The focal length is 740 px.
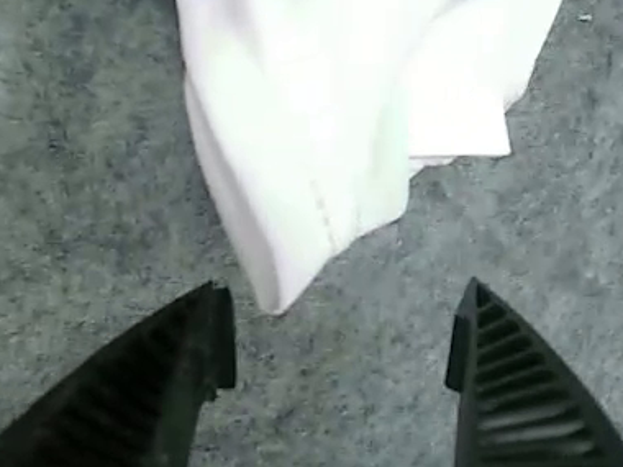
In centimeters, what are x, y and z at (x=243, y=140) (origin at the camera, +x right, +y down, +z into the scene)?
(-1.1, -1.6, 12.3)

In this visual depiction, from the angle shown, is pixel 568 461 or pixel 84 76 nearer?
pixel 568 461

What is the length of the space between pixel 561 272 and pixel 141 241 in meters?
0.14

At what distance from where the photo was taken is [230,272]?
0.19 metres

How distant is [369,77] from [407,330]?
0.11 metres

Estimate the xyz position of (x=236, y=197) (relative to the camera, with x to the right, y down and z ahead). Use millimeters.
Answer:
(-13, -6, 128)

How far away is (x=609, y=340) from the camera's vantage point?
0.883 feet

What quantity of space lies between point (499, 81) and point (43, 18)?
9.5 centimetres

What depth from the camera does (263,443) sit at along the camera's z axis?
0.724 feet

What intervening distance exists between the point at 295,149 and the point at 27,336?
90 millimetres

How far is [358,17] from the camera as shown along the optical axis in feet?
0.40

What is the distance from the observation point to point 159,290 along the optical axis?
7.31 inches

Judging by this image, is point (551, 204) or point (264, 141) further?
point (551, 204)

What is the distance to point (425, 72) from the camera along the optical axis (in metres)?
0.15

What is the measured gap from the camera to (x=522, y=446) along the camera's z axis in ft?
0.31

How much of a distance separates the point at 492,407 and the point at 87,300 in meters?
0.11

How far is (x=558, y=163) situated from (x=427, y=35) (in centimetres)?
9.9

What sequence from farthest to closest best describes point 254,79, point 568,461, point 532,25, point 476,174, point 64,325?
point 476,174 > point 64,325 > point 532,25 > point 254,79 > point 568,461

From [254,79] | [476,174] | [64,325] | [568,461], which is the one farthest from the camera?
[476,174]

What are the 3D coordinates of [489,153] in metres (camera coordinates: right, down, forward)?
(0.038, -0.017, 0.161)

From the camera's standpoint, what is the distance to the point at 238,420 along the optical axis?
0.21 meters

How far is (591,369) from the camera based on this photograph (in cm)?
27.1

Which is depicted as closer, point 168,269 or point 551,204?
point 168,269
